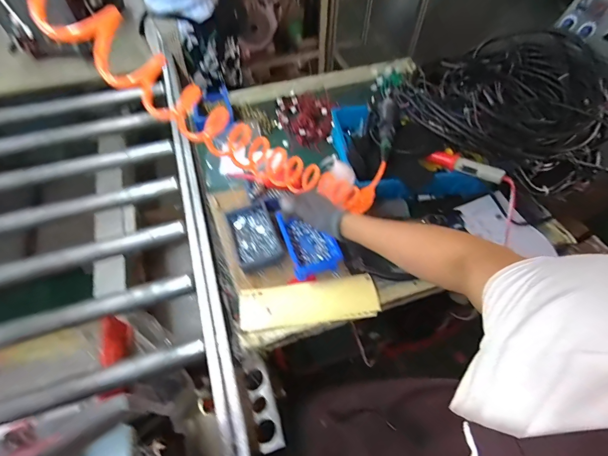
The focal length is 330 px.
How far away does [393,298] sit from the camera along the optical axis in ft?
2.211

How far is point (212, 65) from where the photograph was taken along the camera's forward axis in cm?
126.2

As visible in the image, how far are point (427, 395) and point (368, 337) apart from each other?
61.0 cm

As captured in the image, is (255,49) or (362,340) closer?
(362,340)

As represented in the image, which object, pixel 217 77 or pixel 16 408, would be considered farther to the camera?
pixel 217 77

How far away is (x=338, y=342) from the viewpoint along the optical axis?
1024 millimetres

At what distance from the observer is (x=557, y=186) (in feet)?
2.622

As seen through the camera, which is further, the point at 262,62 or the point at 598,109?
the point at 262,62

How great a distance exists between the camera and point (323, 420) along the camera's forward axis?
0.591 m

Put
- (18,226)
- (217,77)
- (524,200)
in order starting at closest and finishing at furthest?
1. (524,200)
2. (18,226)
3. (217,77)

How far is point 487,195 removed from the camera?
30.68 inches

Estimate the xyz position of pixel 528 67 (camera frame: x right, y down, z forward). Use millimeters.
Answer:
(636, -455, 924)

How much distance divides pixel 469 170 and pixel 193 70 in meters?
1.058

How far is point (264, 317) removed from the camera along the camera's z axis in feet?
2.060

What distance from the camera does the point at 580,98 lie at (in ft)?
2.719

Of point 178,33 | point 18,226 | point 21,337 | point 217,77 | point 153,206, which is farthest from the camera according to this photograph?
point 153,206

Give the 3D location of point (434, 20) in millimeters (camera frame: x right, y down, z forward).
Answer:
(748, -1185, 1871)

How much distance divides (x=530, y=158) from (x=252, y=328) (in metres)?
0.724

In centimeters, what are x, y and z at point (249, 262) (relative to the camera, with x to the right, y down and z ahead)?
(-11.0, 6.9, 66.0)

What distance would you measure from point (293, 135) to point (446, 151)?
0.394 metres

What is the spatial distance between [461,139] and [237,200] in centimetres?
54.9

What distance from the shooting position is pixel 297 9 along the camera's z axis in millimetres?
1813
